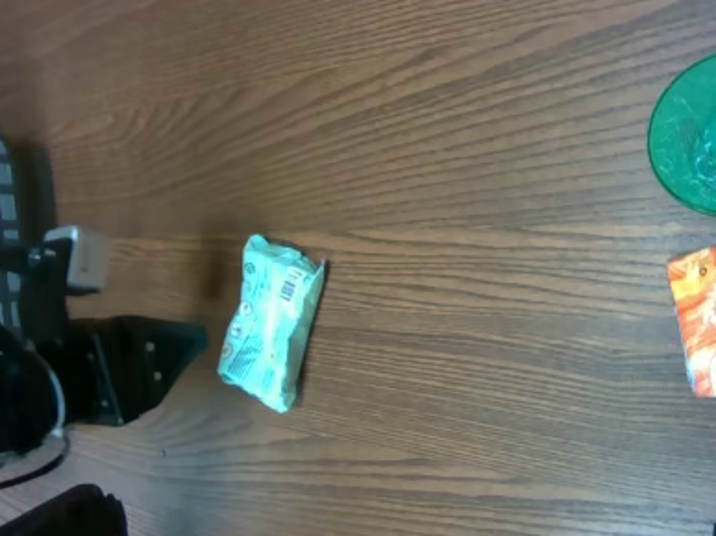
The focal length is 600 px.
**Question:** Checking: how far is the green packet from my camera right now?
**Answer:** Approx. 480 mm

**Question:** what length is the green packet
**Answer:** Approx. 125 mm

